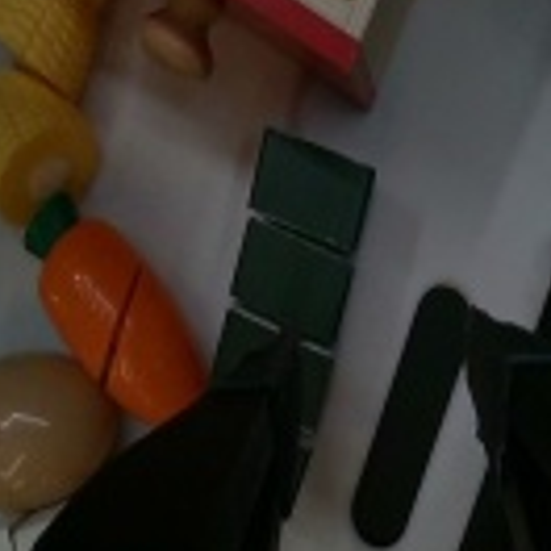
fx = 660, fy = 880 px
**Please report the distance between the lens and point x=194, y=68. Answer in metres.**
0.206 meters

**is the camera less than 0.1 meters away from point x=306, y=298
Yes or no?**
no

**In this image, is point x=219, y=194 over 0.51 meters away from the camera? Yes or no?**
no

